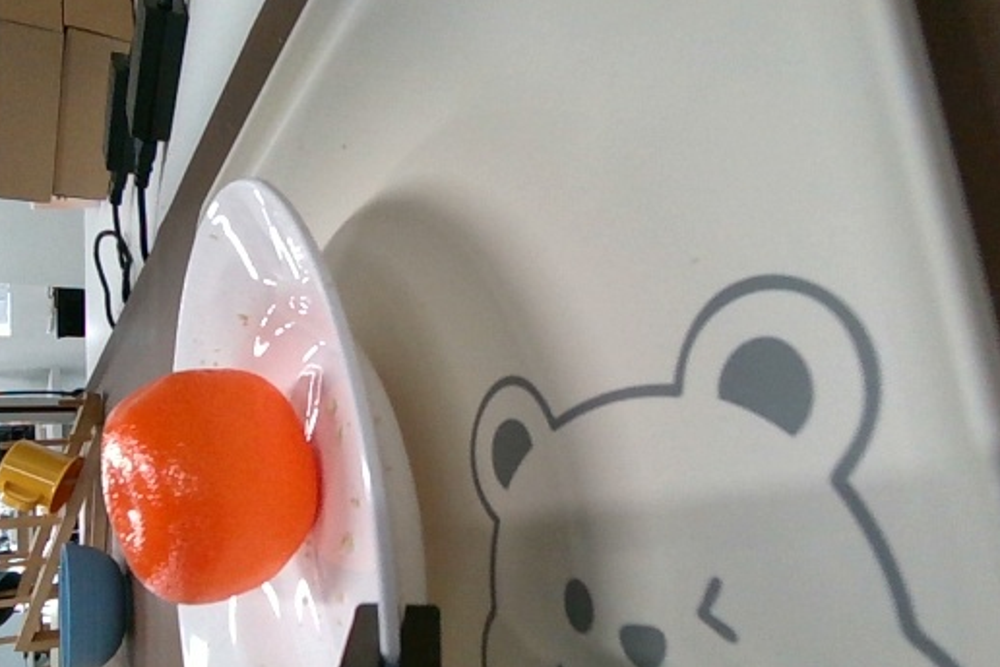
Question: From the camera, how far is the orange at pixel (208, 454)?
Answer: ~22.5 centimetres

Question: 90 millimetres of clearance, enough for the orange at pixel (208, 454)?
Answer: Yes

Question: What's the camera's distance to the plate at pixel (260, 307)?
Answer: ~25.9 centimetres

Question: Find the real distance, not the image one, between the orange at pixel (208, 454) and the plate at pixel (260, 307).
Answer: ~5.9 centimetres

